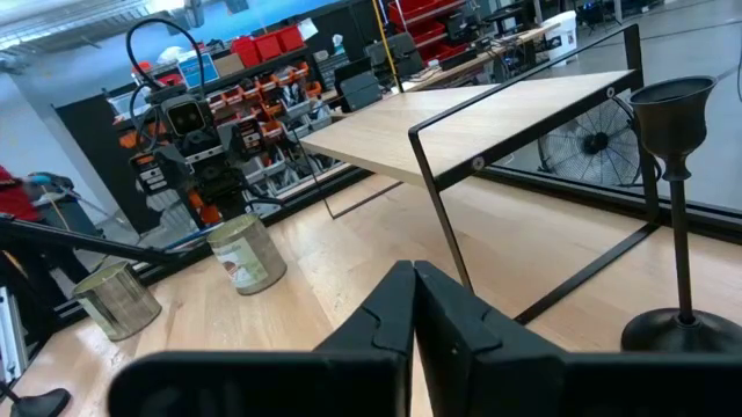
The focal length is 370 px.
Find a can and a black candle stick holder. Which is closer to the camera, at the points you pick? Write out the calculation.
Can: pixel (246, 253), depth ~ 49.4 cm
Black candle stick holder: pixel (684, 329), depth ~ 22.6 cm
Comparison: 22.6 < 49.4
Closer: black candle stick holder
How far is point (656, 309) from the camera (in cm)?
26.7
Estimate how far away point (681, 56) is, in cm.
346.4
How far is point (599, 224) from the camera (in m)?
0.379
